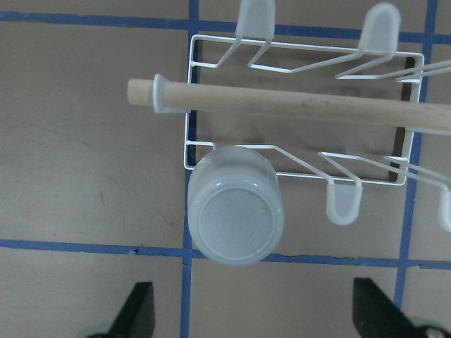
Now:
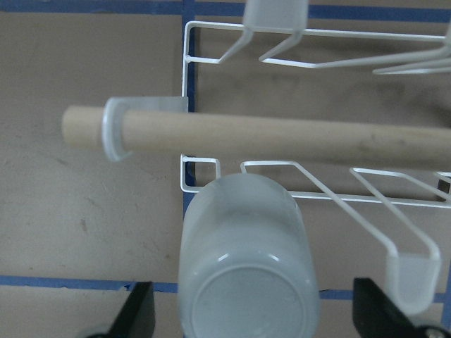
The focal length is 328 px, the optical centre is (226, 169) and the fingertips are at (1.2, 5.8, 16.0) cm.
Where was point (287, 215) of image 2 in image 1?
[264, 168]
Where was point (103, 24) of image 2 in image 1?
[127, 35]
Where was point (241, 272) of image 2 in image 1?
[232, 192]
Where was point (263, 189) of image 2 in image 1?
[248, 153]
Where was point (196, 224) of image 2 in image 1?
[200, 172]
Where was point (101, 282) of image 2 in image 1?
[113, 247]
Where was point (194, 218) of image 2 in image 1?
[199, 170]
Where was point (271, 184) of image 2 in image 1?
[254, 152]
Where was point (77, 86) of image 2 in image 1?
[103, 81]
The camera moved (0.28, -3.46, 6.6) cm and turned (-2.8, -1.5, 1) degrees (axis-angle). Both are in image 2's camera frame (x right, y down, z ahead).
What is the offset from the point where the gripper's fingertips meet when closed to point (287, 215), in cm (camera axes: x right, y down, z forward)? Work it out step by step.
Same point in image 1: (264, 168)
Lens distortion: small
Corrected for the turn = (264, 168) rotated by (2.8, 1.5, -1) degrees = (273, 151)
Parallax in y = 151 − 215 = -64 px
Pixels from centre = 151 − 169 = -18 px
Depth = (focal length × move down − pixels from centre × move ahead) ÷ parallax = (328 × (-3.46) − (-18) × 6.6) ÷ (-64) = (-1134.88 − (-118.8)) ÷ (-64) = -1016.08 ÷ (-64) = 15.9 cm
Right of the camera = (x − centre x) × depth ÷ focal length = (287 − 226) × 15.9 ÷ 328 = 3.0 cm
Down from the camera = (y − centre y) × depth ÷ focal length = (215 − 169) × 15.9 ÷ 328 = 2.2 cm
From the fingertips = (right, down, depth) − fingertips = (3.0, 2.2, 15.9) − (1.2, 5.8, 16.0) = (1.8, -3.6, -0.1) cm
If I closed now, would that point be between the fingertips? no
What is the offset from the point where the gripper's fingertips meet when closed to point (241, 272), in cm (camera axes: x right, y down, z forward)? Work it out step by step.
Same point in image 1: (232, 192)
Lens distortion: small
Corrected for the turn = (232, 192) rotated by (2.8, 1.5, -1) degrees = (241, 176)
Parallax in y = 176 − 272 = -96 px
Pixels from centre = 176 − 169 = 7 px
Depth = (focal length × move down − pixels from centre × move ahead) ÷ parallax = (328 × (-3.46) − 7 × 6.6) ÷ (-96) = (-1134.88 − 46.2) ÷ (-96) = -1181.08 ÷ (-96) = 12.3 cm
Right of the camera = (x − centre x) × depth ÷ focal length = (241 − 226) × 12.3 ÷ 328 = 0.6 cm
Down from the camera = (y − centre y) × depth ÷ focal length = (272 − 169) × 12.3 ÷ 328 = 3.9 cm
From the fingertips = (right, down, depth) − fingertips = (0.6, 3.9, 12.3) − (1.2, 5.8, 16.0) = (-0.6, -1.9, -3.7) cm
If I closed now, would that point be between the fingertips? no
